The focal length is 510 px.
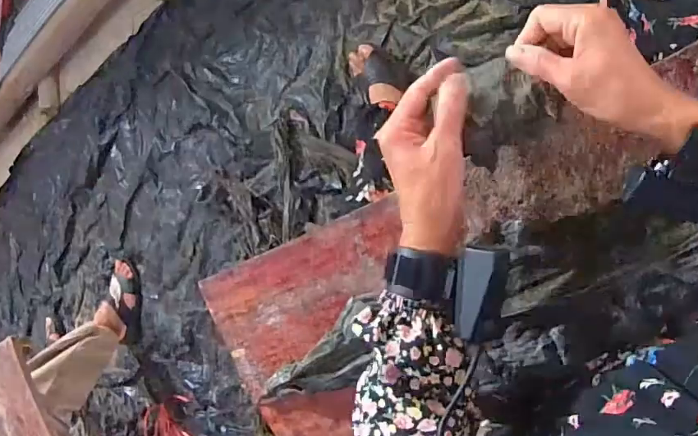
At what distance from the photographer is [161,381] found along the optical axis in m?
1.20

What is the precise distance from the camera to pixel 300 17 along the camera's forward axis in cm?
108.3

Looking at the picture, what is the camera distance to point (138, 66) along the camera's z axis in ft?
4.33

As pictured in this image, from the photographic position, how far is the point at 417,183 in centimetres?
36.6

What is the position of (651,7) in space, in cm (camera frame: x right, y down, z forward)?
(43.2, -29.5, 58.5)

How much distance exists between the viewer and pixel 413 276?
0.37 meters

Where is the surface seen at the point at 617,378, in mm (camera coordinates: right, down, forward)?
(201, 135, 343)

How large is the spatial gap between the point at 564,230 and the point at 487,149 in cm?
13.0

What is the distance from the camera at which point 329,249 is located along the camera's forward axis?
523mm

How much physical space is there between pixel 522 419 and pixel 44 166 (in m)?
1.67

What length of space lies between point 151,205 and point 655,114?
1196 millimetres

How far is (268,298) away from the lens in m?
0.55

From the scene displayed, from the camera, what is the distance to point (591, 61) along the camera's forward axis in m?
0.29

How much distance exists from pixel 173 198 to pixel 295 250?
783 millimetres

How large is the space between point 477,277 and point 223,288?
0.33 m

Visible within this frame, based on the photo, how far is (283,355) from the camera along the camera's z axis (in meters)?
0.56

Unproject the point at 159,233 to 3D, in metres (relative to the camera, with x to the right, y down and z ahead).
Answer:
(-0.481, 0.053, 1.219)
